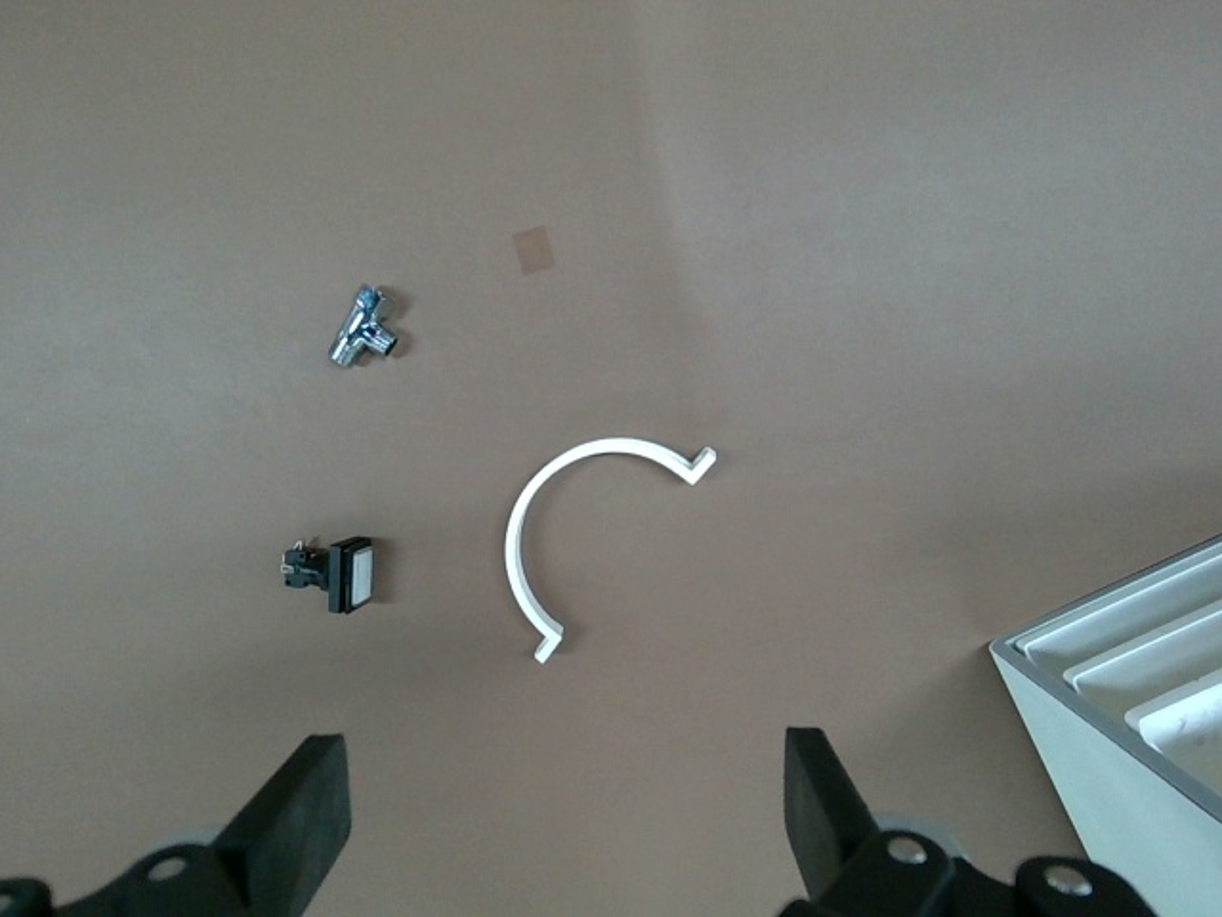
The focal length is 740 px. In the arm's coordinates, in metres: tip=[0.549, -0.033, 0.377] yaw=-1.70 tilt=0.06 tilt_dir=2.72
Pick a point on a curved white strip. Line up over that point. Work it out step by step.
Curved white strip: pixel (694, 469)
Spot straight below the gripper: (611, 477)
Error right in the image ≈ 0.059 m
Error up in the image ≈ 0.008 m
Image right, in the arm's axes = (cos(yaw), sin(yaw)) = (cos(-1.70), sin(-1.70)) = (-0.129, -0.992)
Image up, in the arm's axes = (-sin(yaw), cos(yaw)) = (0.992, -0.129)
Move = error right * image right + error up * image up = 0.059 * (-0.129, -0.992) + 0.008 * (0.992, -0.129) = (0.000, -0.060) m
New position = tip + move = (0.549, -0.033) + (0.000, -0.060) = (0.549, -0.093) m
Length of the move = sqrt(0.000^2 + (-0.060)^2) = 0.060 m
Lined up to begin with (within 0.02 m)? 0.060 >= 0.02, so no
